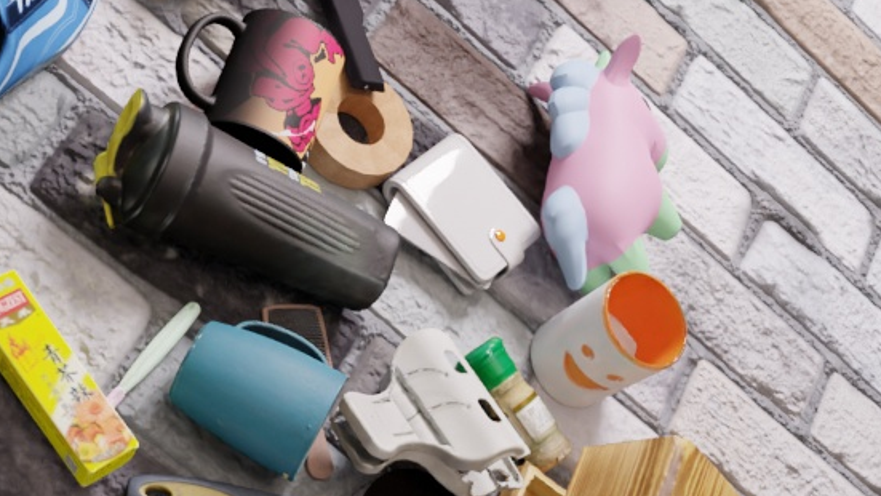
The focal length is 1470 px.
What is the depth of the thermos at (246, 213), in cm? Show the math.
Edges: (100, 153), (397, 258)
True size across the line of sight ≈ 22.7 cm
Size in the image = sqrt((397 - 100)^2 + (258 - 153)^2) = 315 px
Depth = focal length * true size / size in the image = 1470 * 22.7 / 315 = 105.9 cm
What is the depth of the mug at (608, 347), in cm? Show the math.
Edges: (533, 378), (680, 304)
True size across the line of sight ≈ 13.3 cm
Size in the image = sqrt((680 - 533)^2 + (378 - 304)^2) = 165 px
Depth = focal length * true size / size in the image = 1470 * 13.3 / 165 = 118.5 cm
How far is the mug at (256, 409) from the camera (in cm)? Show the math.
Edges: (183, 358), (322, 431)
True size across the line of sight ≈ 11.0 cm
Size in the image = sqrt((322 - 183)^2 + (431 - 358)^2) = 157 px
Depth = focal length * true size / size in the image = 1470 * 11.0 / 157 = 103.0 cm
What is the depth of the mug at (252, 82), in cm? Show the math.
Edges: (186, 32), (337, 118)
True size across the line of sight ≈ 12.8 cm
Size in the image = sqrt((337 - 186)^2 + (118 - 32)^2) = 174 px
Depth = focal length * true size / size in the image = 1470 * 12.8 / 174 = 108.1 cm
